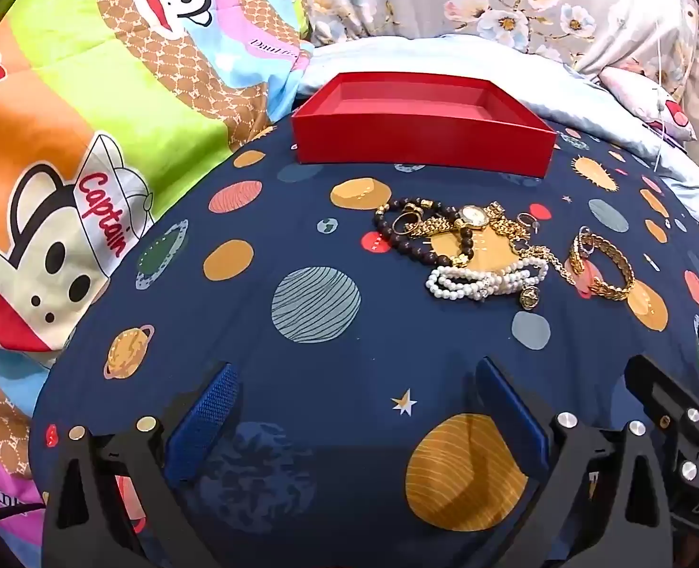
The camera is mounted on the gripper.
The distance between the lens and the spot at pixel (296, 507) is 8.7 centimetres.
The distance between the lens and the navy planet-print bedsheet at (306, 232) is 19.0 centimetres.
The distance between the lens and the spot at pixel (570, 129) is 33.6 centimetres.
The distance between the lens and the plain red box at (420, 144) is 22.5 centimetres.
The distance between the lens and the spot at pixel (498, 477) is 8.7 centimetres.
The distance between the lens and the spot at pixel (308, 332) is 14.0 centimetres.
